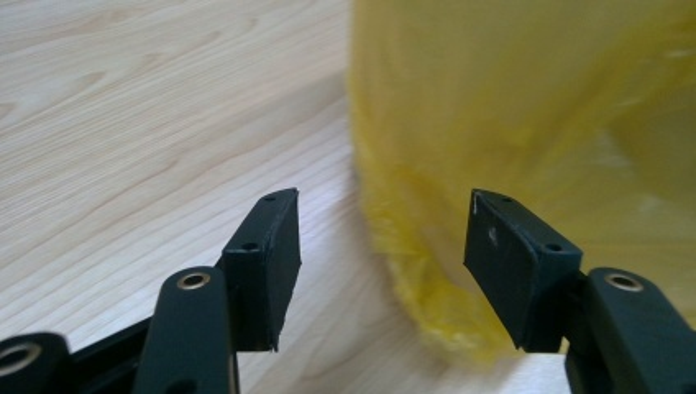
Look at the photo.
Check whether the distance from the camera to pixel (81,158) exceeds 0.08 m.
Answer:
yes
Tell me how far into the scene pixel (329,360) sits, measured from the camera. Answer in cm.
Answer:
14.3 cm
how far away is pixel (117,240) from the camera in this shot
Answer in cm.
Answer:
16.2 cm
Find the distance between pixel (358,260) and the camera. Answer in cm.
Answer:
17.0 cm
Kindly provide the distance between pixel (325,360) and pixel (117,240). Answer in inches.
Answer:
4.3 in
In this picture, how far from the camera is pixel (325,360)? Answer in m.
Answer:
0.143 m
